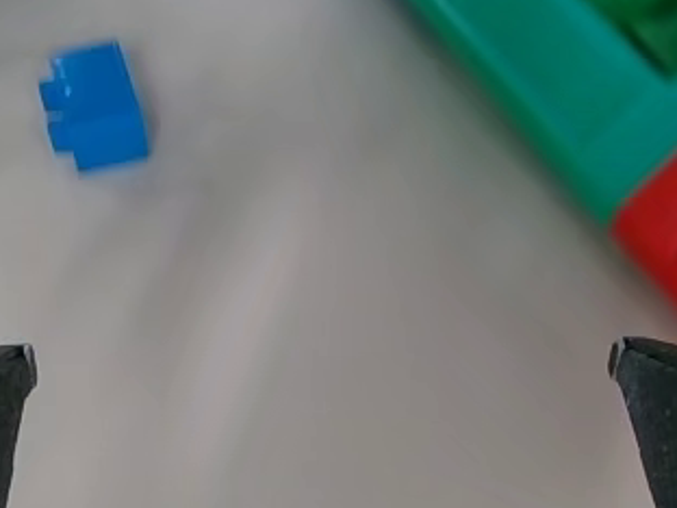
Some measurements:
How far does the camera sit from the blue block at (90, 96), in mm?
Answer:
about 219 millimeters
How wide must the gripper open to fit around the blue block at (90, 96), in mm?
Answer:
about 23 millimeters
